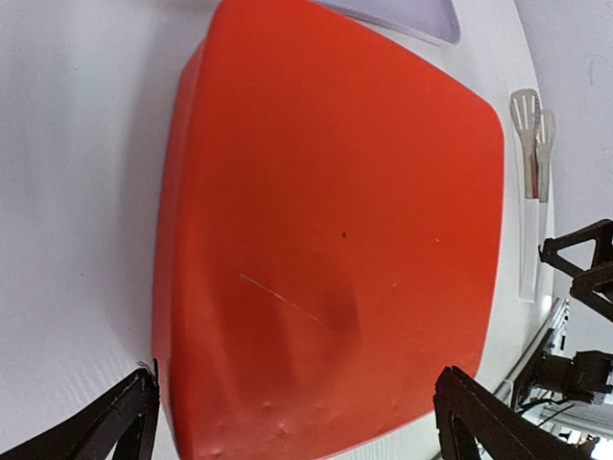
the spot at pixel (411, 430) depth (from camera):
257 millimetres
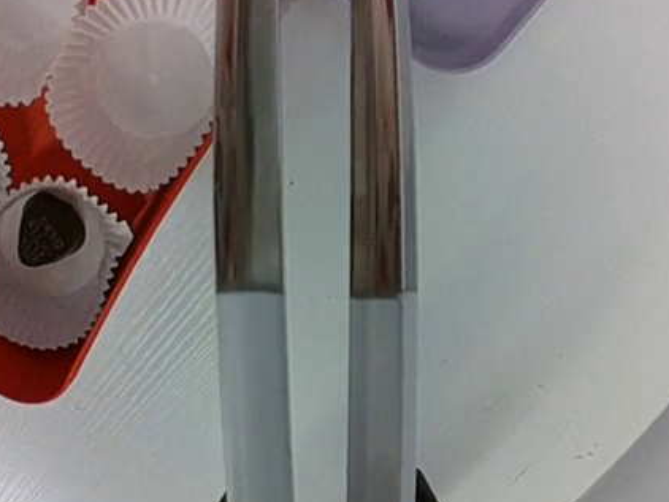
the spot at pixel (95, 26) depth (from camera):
175 millimetres
